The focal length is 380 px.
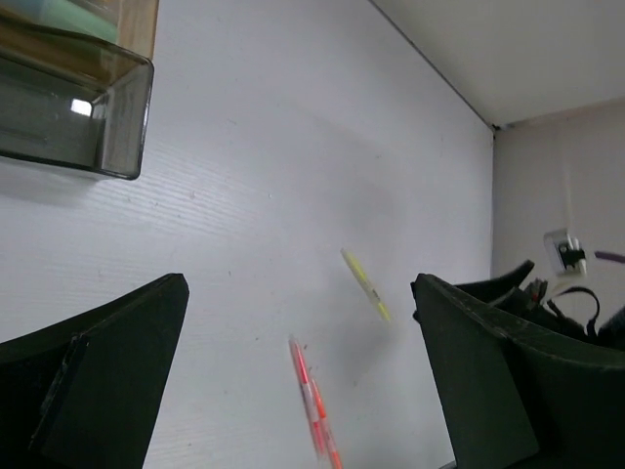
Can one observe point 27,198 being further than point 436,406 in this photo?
No

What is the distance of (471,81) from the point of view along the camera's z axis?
750 millimetres

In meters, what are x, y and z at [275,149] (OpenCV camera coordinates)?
(-0.042, -0.098, 0.412)

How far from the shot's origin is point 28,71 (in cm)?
25.3

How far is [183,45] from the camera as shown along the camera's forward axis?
338 mm

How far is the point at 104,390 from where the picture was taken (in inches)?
3.65

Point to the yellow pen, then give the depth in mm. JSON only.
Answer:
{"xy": [366, 286], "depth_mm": 512}

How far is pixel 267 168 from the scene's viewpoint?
0.40 metres

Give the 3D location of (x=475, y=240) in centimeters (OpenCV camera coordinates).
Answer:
(33.2, 0.2, 79.2)

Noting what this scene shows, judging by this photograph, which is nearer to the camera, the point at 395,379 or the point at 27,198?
the point at 27,198

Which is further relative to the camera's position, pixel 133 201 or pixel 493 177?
pixel 493 177

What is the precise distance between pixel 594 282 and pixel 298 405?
704 millimetres

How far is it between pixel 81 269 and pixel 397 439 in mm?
487

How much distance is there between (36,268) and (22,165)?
6.9cm

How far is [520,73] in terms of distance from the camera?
2.332 feet

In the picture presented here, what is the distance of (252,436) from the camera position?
37.3 cm

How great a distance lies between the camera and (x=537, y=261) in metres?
0.86

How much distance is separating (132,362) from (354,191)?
423 millimetres
